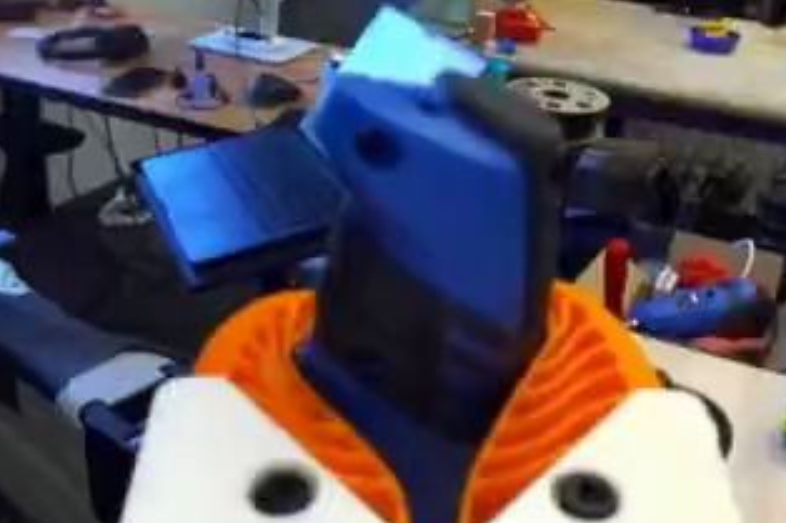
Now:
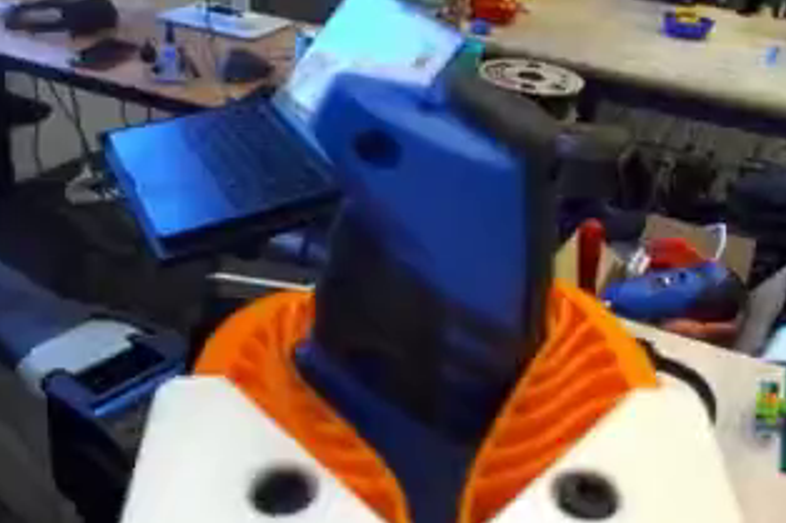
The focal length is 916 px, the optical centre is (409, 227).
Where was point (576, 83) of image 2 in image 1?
[602, 101]
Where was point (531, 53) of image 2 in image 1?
[557, 72]
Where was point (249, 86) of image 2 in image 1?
[277, 110]
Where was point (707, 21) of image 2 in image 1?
[734, 34]
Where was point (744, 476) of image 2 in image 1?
[773, 495]
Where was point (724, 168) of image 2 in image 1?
[755, 182]
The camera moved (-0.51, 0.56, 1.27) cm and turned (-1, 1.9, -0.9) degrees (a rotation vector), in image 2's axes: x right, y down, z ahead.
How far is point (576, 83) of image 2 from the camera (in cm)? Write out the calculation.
Same point in image 1: (602, 101)
Lens distortion: small
Corrected for the turn = (602, 101) rotated by (1, -1.9, 0.9) degrees = (573, 88)
Shift in y = 88 − 83 = 5 px, too small to triangulate
Depth ≈ 167.1 cm
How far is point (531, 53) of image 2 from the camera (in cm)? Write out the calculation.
Same point in image 1: (557, 72)
Lens distortion: small
Corrected for the turn = (557, 72) rotated by (1, -1.9, 0.9) degrees = (529, 58)
Shift in y = 58 − 53 = 5 px, too small to triangulate
Depth ≈ 205.5 cm
